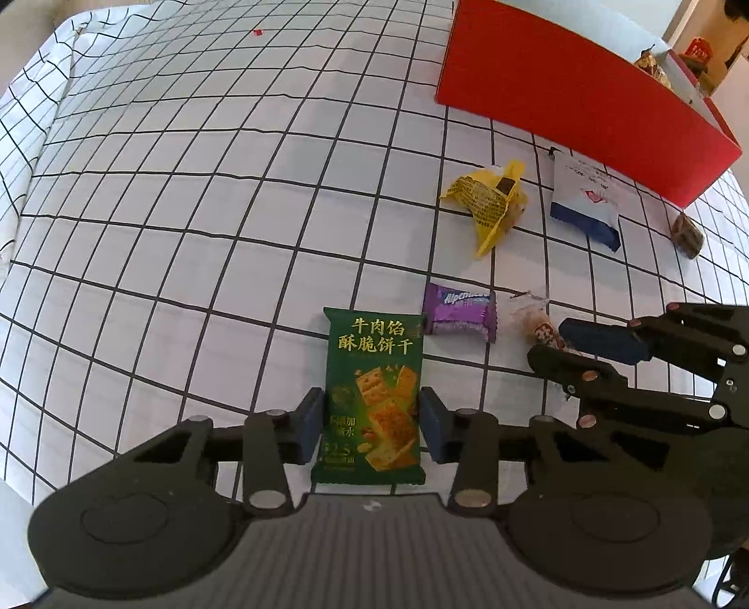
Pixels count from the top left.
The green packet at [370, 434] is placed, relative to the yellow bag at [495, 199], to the left in this shot.
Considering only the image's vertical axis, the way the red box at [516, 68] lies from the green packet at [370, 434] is up.
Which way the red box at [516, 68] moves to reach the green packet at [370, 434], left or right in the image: left.
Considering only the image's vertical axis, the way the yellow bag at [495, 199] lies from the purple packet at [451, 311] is up.
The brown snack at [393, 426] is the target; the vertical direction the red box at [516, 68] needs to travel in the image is down.
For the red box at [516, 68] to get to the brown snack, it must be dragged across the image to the left.
